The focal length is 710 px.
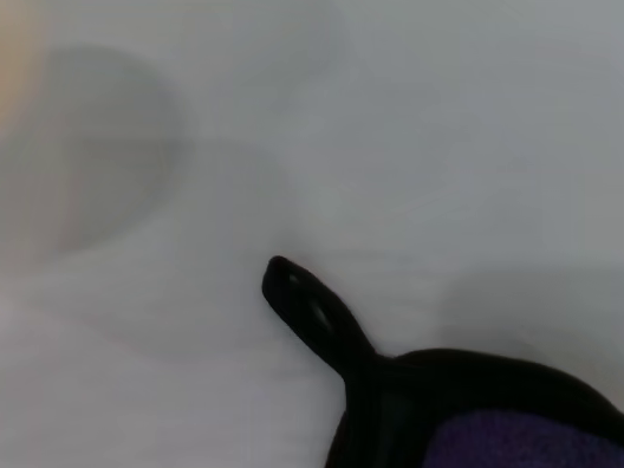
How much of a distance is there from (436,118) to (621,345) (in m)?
0.100

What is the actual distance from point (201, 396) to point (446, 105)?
0.136 metres

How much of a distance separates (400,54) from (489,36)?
3.4 cm

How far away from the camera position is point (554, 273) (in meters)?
0.244

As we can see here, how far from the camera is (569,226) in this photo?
248mm

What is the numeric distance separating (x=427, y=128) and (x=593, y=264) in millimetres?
74

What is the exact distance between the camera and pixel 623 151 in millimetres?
255

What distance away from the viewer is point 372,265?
0.816 ft

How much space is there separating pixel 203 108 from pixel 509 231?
121mm

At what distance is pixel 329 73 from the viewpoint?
0.273 metres

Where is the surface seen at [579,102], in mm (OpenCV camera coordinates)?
(97, -48, 261)

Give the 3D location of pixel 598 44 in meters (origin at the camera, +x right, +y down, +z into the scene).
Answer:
(0.106, -0.070, 0.266)

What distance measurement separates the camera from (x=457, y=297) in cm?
24.4

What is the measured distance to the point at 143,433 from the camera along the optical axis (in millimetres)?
248

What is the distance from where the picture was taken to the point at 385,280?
24.7 cm

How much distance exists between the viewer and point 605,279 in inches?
9.56

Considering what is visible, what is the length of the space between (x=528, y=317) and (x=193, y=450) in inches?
4.82

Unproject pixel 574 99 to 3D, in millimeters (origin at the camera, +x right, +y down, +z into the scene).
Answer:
(96, -49, 261)
